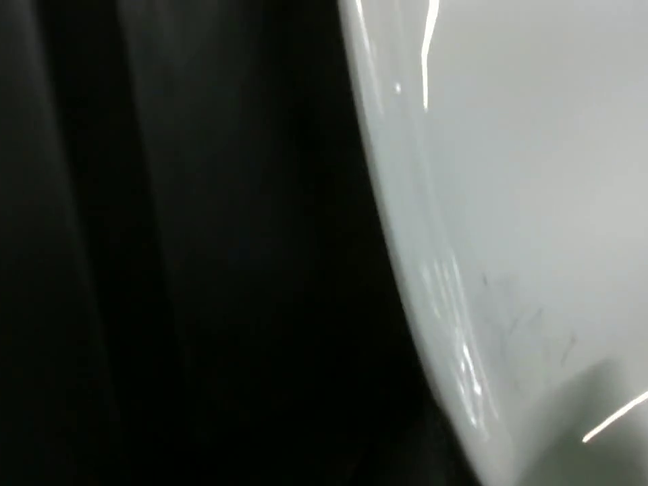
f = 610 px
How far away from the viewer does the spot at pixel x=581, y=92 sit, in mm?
127 millimeters.
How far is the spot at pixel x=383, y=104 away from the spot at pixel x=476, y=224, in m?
0.033 meters.
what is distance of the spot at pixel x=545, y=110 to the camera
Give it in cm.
12.4 centimeters.
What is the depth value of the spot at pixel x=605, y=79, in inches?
5.1 inches.
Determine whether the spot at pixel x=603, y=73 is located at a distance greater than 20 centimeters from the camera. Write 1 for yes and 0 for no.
0
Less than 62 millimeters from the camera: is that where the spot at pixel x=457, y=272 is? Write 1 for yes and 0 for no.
0
